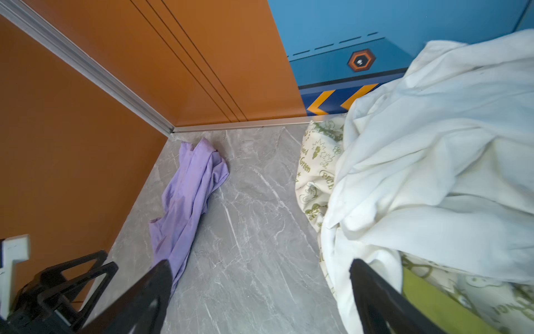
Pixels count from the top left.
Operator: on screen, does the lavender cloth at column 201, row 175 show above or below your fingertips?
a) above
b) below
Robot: a
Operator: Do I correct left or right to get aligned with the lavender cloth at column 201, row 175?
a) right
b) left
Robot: b
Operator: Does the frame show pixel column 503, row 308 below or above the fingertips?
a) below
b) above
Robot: a
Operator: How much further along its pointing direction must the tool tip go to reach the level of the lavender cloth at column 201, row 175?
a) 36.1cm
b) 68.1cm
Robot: a
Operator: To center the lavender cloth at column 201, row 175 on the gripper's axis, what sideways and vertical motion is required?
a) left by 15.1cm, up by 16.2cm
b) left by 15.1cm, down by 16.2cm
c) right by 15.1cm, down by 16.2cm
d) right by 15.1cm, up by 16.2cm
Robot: b
